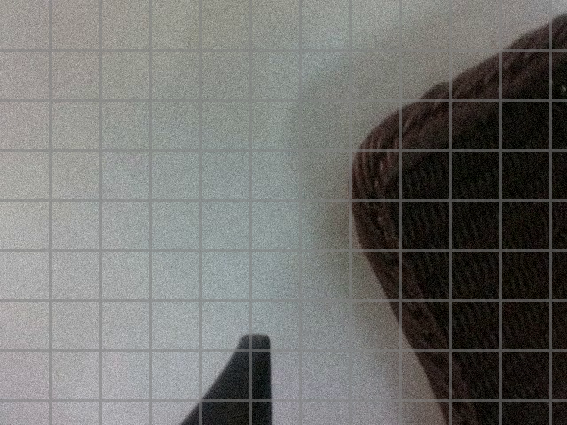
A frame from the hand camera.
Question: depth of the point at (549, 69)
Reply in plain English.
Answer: It's about 306 mm away.

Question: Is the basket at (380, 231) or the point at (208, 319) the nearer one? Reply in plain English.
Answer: I'd say the basket at (380, 231).

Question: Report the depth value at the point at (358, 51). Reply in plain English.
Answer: Roughly 300 mm.

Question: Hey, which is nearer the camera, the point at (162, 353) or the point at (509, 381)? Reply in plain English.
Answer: It's the point at (162, 353).

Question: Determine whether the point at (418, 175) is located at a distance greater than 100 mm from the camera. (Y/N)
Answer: Y

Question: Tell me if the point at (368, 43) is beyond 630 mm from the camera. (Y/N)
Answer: N

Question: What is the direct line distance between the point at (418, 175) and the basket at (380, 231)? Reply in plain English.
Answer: roughly 84 mm

